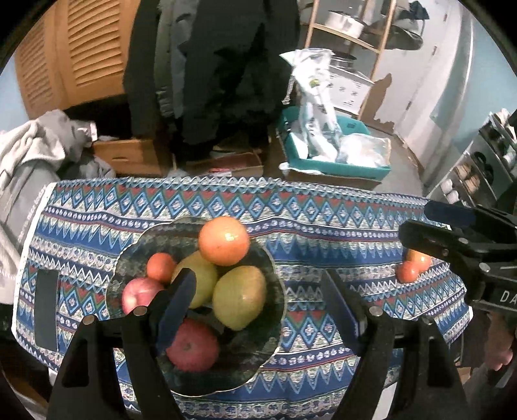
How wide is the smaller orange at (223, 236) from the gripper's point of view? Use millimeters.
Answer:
roughly 64 mm
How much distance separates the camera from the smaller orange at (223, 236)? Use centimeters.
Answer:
Close to 23.2 cm.
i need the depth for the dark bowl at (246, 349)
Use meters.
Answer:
Somewhere near 0.228 m.
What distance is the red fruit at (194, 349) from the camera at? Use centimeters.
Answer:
17.8 cm, roughly.
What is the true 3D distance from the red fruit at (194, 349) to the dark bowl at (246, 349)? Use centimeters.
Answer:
My estimate is 8.1 cm.
